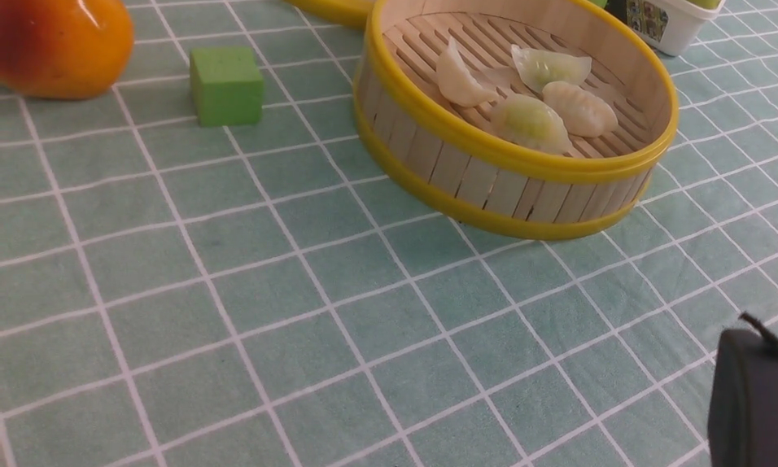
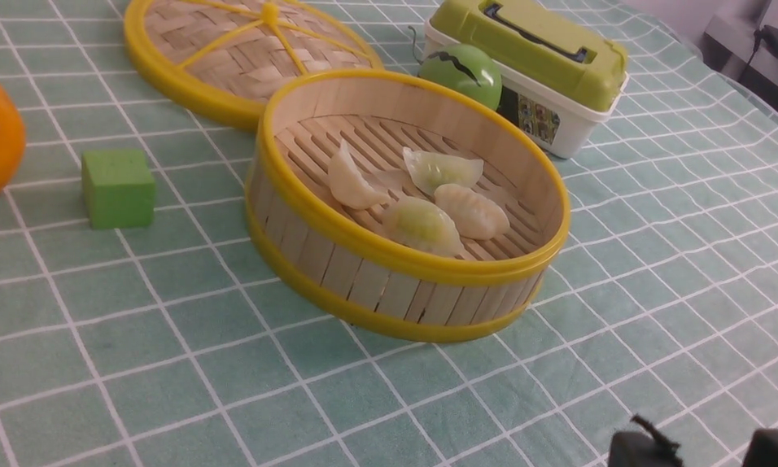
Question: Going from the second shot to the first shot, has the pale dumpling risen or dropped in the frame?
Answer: Risen

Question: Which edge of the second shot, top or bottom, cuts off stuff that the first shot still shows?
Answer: Bottom

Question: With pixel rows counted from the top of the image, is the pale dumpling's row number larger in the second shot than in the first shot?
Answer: Yes

